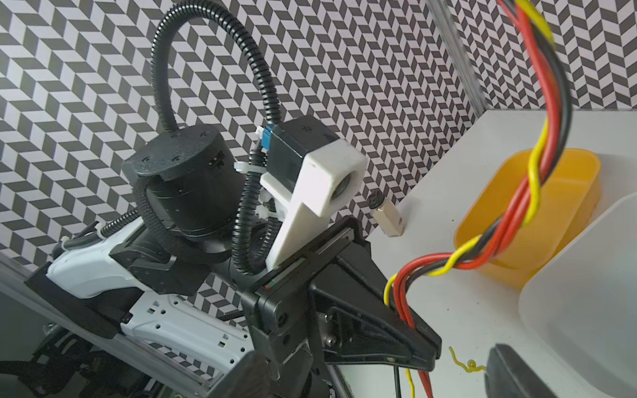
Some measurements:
<question>Guess how far the spot at pixel (25, 39) is from the lens. Report lengths in cm.</question>
<answer>57.1</answer>
<question>Of the spot at pixel (14, 162) and the spot at pixel (510, 389), which is a longer way from the camera?</question>
<answer>spot at pixel (14, 162)</answer>
<question>What distance separates the spot at pixel (452, 351) from the spot at pixel (11, 26) in cm?</question>
<answer>84.6</answer>
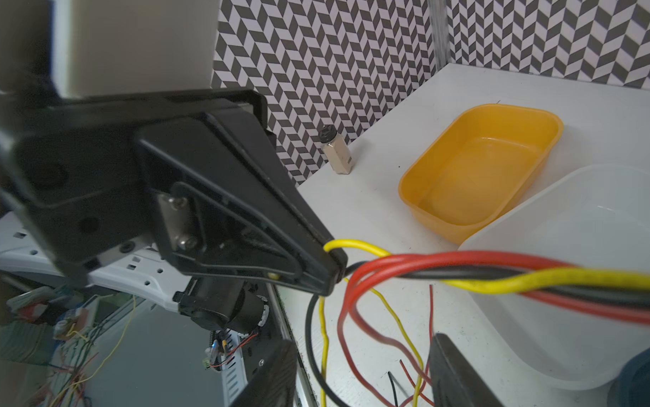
<question>Guess how far the spot at pixel (592, 364) is from the lens. Report lengths in cm.</question>
<answer>20.9</answer>
<question>Of the spot at pixel (442, 240) and the spot at pixel (171, 300), which is a longer way from the camera?</question>
<answer>spot at pixel (442, 240)</answer>
<question>What distance separates the spot at pixel (94, 9) from the spot at pixel (150, 220) in cm?</question>
<answer>7.0</answer>
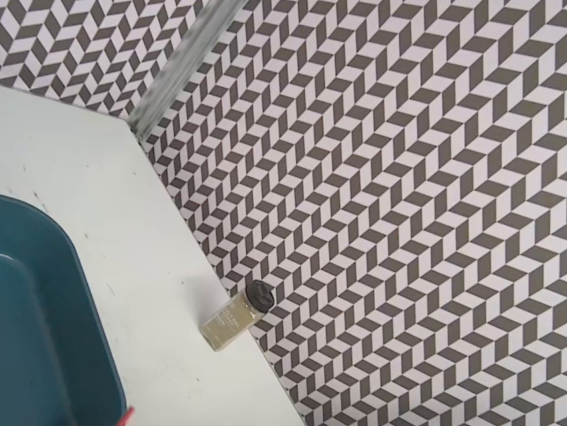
<question>Guess how far the spot at pixel (278, 235) is from the lens. Report lengths in cm.</question>
<answer>76.2</answer>
<question>What distance separates the spot at pixel (35, 1) from the spot at pixel (129, 210) in cm?</question>
<answer>26.7</answer>
